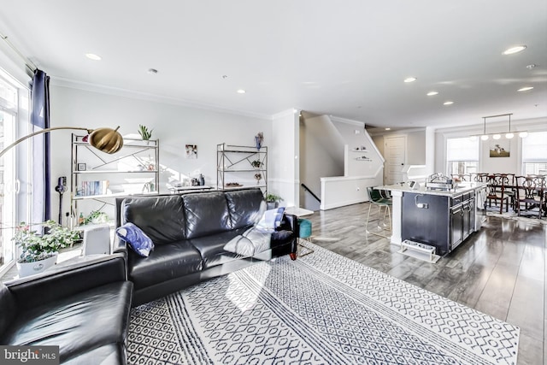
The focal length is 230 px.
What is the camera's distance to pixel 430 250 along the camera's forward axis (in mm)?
3180

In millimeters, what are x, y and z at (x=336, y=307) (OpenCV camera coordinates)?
(580, 1152, 2148)

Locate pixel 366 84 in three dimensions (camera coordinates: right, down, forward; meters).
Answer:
(1.59, -1.68, 3.98)

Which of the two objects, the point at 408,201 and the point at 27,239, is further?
the point at 408,201

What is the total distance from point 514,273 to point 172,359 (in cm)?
376

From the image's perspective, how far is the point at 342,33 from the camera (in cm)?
247

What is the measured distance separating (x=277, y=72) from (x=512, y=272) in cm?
399

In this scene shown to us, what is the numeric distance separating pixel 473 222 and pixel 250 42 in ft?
15.7

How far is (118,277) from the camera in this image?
182cm

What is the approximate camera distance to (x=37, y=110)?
3.05 metres

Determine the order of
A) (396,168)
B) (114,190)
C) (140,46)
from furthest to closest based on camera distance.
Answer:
(396,168), (114,190), (140,46)

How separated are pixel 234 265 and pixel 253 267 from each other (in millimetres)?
412

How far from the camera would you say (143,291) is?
206 centimetres

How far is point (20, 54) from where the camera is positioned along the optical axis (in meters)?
2.82

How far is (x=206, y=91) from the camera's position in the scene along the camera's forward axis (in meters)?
4.43

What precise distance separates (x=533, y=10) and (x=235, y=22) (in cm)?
272

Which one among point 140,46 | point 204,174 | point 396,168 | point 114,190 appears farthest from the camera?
point 396,168

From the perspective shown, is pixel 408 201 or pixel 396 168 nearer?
pixel 408 201

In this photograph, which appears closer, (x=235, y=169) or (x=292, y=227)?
(x=292, y=227)

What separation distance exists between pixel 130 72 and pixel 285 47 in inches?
96.1

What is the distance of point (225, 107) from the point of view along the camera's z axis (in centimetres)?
552

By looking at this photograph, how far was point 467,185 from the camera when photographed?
172 inches

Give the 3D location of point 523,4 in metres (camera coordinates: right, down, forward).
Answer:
(2.16, -1.54, 2.02)
